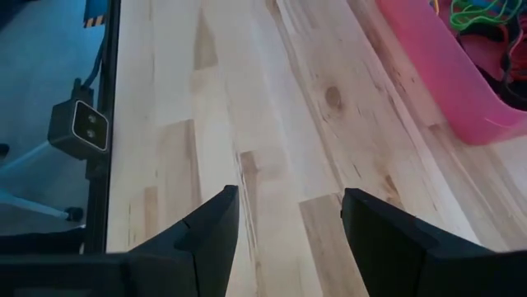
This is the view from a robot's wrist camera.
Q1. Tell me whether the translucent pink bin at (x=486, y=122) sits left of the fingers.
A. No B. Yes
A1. A. No

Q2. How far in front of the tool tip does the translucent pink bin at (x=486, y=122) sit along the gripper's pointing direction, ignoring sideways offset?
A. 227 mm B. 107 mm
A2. B. 107 mm

